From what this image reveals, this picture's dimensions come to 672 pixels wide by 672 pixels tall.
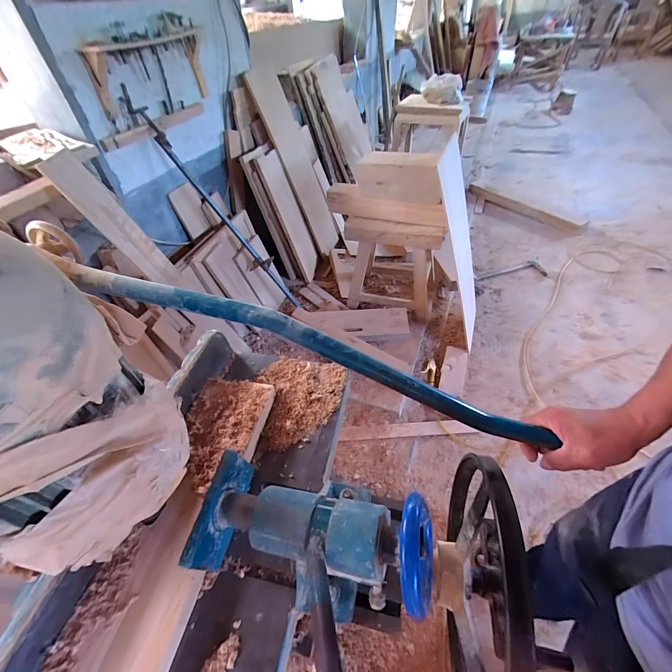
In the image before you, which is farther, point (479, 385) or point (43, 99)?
point (479, 385)

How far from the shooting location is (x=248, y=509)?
1.151ft

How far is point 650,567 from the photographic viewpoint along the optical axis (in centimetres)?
30.8

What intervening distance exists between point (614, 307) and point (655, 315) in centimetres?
17.1

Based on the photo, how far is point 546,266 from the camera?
6.740 feet

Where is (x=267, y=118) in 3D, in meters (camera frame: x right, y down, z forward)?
(-0.379, -1.212, 1.806)

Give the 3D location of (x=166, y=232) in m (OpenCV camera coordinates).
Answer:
(-0.742, -0.454, 1.418)

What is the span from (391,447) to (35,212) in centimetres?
147.4

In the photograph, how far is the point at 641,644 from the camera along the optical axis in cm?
40.7

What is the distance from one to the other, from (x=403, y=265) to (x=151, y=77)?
143.5cm

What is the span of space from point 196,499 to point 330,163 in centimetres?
229.2

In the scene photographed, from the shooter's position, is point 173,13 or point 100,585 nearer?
point 100,585

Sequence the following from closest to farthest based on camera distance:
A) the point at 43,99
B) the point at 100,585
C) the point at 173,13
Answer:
the point at 100,585, the point at 43,99, the point at 173,13

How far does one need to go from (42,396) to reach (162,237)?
145.9 centimetres

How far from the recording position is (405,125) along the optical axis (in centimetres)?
197.4

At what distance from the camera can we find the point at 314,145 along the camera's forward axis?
2.136 meters

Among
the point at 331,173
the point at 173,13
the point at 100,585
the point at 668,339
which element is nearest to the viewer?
the point at 100,585

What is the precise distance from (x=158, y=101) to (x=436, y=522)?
6.092ft

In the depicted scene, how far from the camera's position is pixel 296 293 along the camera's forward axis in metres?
1.935

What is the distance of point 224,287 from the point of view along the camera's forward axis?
57.76 inches

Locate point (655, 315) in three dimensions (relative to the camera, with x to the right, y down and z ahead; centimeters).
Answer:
(167.9, -10.8, 170.4)

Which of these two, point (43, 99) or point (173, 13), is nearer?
point (43, 99)

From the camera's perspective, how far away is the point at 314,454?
46.8cm
